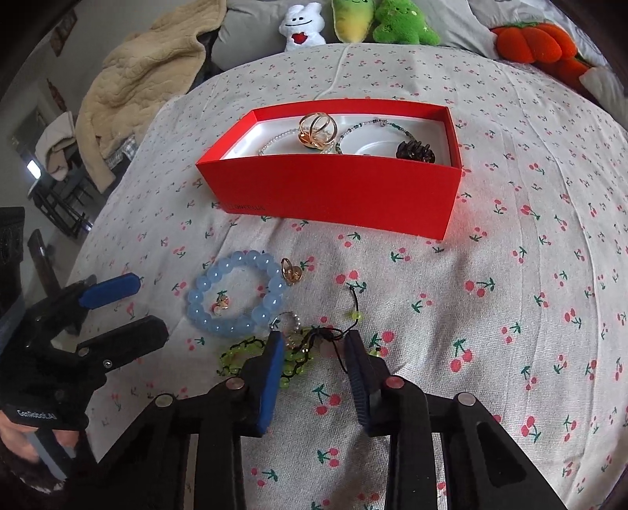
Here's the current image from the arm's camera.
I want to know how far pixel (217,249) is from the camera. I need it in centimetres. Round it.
18

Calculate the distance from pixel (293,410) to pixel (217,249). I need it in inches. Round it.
5

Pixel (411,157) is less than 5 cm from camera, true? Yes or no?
no

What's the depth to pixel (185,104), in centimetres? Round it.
43

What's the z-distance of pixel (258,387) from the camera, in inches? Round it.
3

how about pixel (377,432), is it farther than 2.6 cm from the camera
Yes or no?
yes

